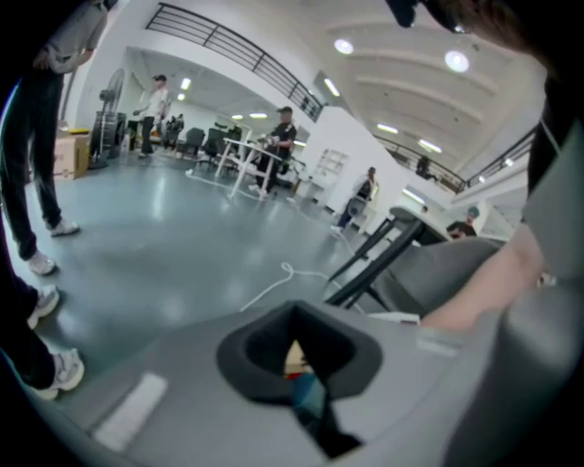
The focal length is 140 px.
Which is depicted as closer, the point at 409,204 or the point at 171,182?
the point at 171,182

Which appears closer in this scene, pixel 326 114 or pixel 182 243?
pixel 182 243

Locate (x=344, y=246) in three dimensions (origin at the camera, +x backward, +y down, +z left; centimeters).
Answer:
(-205.5, 19.0, -80.0)

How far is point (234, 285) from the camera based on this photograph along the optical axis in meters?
0.694

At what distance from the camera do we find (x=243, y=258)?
0.909 meters

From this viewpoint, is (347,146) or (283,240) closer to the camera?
(283,240)

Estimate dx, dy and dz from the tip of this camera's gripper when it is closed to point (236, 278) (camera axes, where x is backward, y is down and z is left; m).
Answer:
(-0.631, 0.203, 0.334)

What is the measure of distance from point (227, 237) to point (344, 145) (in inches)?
179.44

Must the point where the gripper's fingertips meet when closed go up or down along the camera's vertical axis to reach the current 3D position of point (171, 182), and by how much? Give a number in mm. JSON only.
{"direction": "up", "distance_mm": 722}

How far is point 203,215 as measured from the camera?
44.36 inches

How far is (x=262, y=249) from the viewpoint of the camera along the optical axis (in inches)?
43.31

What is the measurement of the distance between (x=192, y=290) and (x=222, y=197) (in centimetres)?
141.0

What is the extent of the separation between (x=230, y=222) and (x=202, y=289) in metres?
0.783

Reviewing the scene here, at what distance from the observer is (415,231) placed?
0.298 meters

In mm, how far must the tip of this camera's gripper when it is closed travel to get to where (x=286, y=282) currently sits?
834

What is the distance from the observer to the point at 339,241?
219.1 centimetres

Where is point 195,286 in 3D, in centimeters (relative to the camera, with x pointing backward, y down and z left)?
(-57.3, 26.0, 48.3)

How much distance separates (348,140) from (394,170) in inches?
68.10

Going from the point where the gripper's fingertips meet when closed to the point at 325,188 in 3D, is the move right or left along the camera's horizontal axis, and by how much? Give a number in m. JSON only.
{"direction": "right", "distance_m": 0.990}

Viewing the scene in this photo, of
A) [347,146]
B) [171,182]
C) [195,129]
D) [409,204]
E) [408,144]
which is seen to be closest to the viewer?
[171,182]

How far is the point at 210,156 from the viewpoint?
100.76 inches

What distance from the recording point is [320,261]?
134.0cm

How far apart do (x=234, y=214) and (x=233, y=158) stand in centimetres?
152.4

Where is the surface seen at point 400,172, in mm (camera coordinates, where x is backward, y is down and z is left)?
(-3072, -1734, -2993)

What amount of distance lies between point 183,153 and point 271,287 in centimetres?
397.6

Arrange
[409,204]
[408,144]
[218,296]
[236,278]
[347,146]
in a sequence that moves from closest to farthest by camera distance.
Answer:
[218,296] → [236,278] → [347,146] → [409,204] → [408,144]

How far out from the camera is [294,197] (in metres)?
3.701
